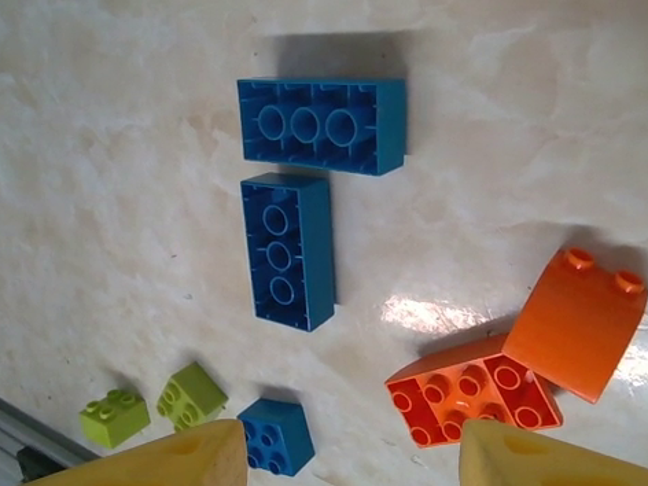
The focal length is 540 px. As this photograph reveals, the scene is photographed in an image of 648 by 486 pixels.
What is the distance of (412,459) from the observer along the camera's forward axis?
25.2cm

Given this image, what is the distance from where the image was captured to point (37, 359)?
1.516 ft

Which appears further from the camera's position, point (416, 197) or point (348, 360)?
point (348, 360)

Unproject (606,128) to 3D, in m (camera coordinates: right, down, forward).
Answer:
(0.087, -0.036, 0.162)

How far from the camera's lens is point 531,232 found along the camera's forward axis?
18.6cm

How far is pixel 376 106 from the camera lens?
0.181 metres

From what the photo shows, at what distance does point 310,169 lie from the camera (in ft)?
0.763

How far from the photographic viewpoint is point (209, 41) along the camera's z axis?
24.5cm

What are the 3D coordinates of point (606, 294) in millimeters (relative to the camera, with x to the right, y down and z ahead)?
(88, 16, 163)

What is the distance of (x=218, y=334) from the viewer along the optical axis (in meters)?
0.308

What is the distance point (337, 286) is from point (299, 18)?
0.114 metres

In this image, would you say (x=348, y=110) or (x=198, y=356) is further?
(x=198, y=356)

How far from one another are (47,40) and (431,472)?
314 millimetres

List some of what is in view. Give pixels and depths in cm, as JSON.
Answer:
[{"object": "small blue brick", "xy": [276, 435], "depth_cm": 27.5}]

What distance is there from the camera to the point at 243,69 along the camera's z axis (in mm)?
239

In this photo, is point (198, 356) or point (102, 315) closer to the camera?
point (198, 356)

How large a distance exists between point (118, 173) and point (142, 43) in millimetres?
79

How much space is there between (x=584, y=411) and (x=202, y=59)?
8.62 inches
